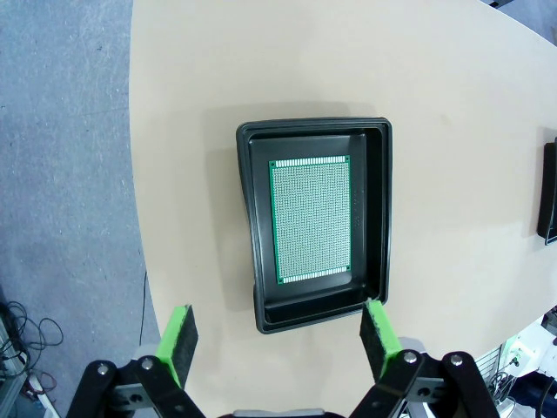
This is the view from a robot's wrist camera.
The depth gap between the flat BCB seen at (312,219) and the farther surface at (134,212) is 787 mm.
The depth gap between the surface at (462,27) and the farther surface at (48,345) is 780 mm.
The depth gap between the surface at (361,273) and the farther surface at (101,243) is 749 mm.
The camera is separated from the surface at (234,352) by 309 mm.
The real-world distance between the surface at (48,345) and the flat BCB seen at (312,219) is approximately 1479 mm.
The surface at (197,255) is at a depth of 277 mm.
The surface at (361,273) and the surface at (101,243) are 1075 mm apart.
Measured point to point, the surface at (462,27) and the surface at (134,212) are 1122 mm apart.
